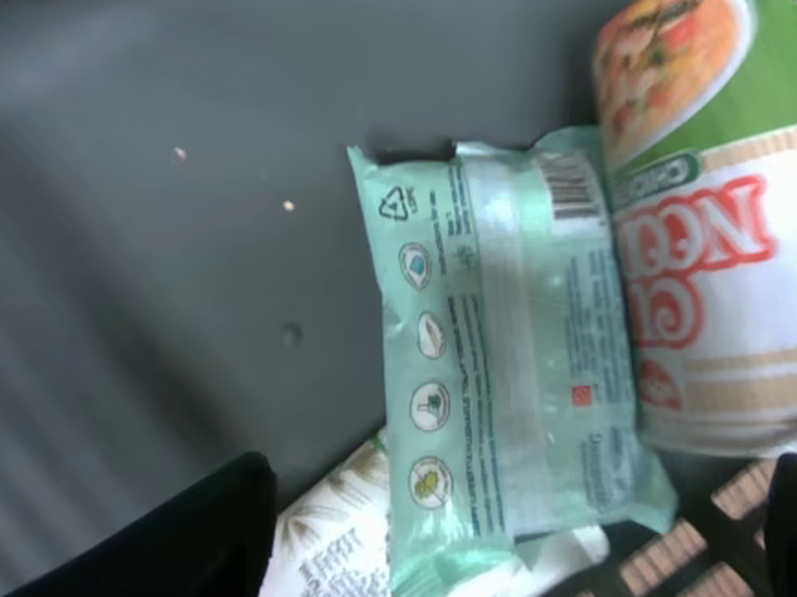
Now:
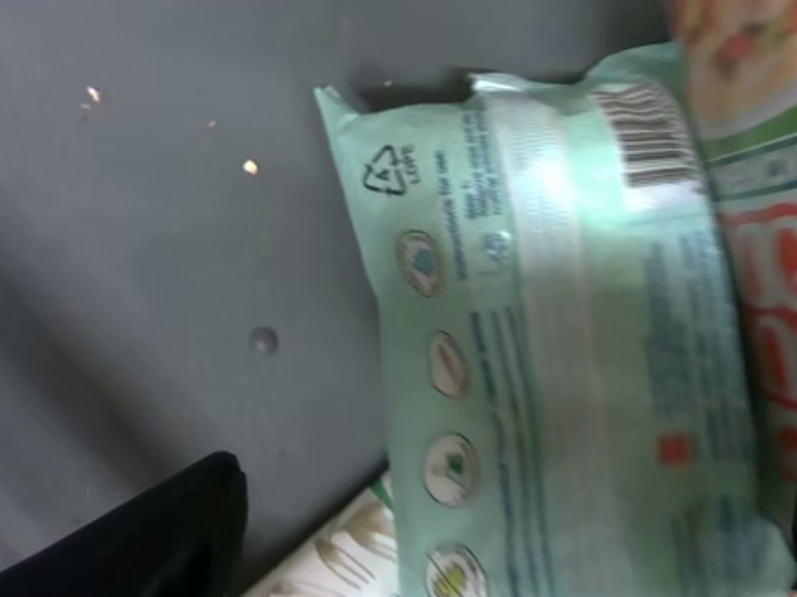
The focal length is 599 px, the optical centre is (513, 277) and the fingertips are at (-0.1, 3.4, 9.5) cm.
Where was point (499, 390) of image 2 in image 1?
[465, 349]
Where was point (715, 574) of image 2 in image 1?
[609, 483]
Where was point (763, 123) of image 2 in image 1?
[634, 159]
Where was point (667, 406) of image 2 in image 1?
[579, 365]
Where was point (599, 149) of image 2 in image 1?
[538, 195]
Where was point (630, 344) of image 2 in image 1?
[553, 317]
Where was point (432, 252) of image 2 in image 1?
[423, 258]
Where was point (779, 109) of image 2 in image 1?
[641, 150]
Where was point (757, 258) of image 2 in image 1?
[629, 244]
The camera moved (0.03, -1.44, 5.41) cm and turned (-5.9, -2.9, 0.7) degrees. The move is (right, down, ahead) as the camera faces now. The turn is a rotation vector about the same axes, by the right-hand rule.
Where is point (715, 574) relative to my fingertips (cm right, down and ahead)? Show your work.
Match in image 1: (609, 483)
Lens distortion: small
Without the rotation = (609, 483) rotated by (5.9, 2.9, -0.7) degrees = (639, 416)
Parallax in y = 416 − 574 = -158 px
Pixels from centre = 416 − 277 = 139 px
Depth = (focal length × move down − pixels from centre × move ahead) ÷ parallax = (599 × (-1.44) − 139 × 5.41) ÷ (-158) = (-862.56 − 751.99) ÷ (-158) = -1614.55 ÷ (-158) = 10.2 cm
Right of the camera = (x − centre x) × depth ÷ focal length = (715 − 513) × 10.2 ÷ 599 = 3.4 cm
Down from the camera = (y − centre y) × depth ÷ focal length = (574 − 277) × 10.2 ÷ 599 = 5.1 cm
Offset = (right, down, depth) − fingertips = (3.4, 5.1, 10.2) − (-0.1, 3.4, 9.5) = (3.5, 1.7, 0.7) cm
If I closed now, would that point be between the fingertips? no
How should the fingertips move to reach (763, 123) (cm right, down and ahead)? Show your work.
Match in image 1: (634, 159)
Lens distortion: small
Without the rotation = (634, 159) rotated by (5.9, 2.9, -0.7) degrees = (668, 90)
Parallax in x = 668 − 763 = -95 px
Pixels from centre = 668 − 513 = 155 px
Depth = (focal length × move right − pixels from centre × move ahead) ÷ parallax = (599 × 0.03 − 155 × 5.41) ÷ (-95) = (17.97 − 838.55) ÷ (-95) = -820.58 ÷ (-95) = 8.6 cm
Right of the camera = (x − centre x) × depth ÷ focal length = (763 − 513) × 8.6 ÷ 599 = 3.6 cm
Down from the camera = (y − centre y) × depth ÷ focal length = (123 − 277) × 8.6 ÷ 599 = -2.2 cm
Offset = (right, down, depth) − fingertips = (3.6, -2.2, 8.6) − (-0.1, 3.4, 9.5) = (3.7, -5.6, -0.9) cm
If I closed now, would that point be between the fingertips? no
